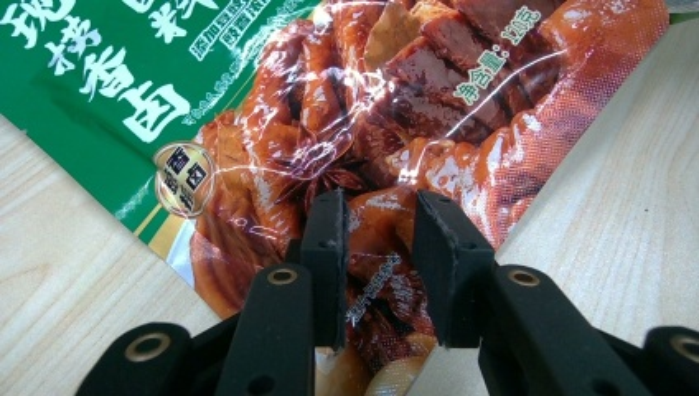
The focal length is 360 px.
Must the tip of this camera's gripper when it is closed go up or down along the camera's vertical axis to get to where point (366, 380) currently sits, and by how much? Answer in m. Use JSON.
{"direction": "down", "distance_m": 0.044}

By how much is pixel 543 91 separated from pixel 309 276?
3.06 inches

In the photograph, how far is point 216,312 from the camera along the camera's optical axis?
0.108m

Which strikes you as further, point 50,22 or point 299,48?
point 50,22

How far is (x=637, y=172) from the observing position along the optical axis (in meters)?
0.126

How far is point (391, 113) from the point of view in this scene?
0.323ft

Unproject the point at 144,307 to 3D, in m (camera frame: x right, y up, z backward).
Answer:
(-0.064, -0.034, -0.110)

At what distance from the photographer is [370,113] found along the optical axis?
99mm

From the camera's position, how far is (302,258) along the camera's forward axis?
0.072m

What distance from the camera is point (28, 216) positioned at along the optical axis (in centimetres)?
12.5

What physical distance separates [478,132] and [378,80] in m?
0.031

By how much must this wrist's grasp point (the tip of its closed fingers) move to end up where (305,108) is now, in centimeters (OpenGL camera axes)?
(-2.4, 3.7, -0.4)

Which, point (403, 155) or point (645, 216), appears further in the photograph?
point (645, 216)

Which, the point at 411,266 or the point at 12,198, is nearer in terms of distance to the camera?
the point at 411,266

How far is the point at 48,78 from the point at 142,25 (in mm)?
43

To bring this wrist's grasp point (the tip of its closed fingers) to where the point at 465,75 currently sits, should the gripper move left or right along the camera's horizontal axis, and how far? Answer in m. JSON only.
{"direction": "right", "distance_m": 0.022}

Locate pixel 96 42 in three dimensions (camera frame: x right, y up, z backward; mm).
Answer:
(-98, 61, -138)

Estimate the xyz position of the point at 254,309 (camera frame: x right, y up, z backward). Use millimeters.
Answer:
(-16, -18, -58)

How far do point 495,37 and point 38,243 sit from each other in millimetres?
158

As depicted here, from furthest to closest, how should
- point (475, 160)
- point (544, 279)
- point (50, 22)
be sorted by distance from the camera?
point (50, 22) > point (475, 160) > point (544, 279)

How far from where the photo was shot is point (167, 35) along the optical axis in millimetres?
132

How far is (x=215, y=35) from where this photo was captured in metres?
0.128

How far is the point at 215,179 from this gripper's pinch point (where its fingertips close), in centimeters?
5.5

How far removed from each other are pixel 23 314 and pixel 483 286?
13.5cm

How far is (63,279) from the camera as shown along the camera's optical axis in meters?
0.115

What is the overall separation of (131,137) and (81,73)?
0.125 feet

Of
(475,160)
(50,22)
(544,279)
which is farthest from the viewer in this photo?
(50,22)
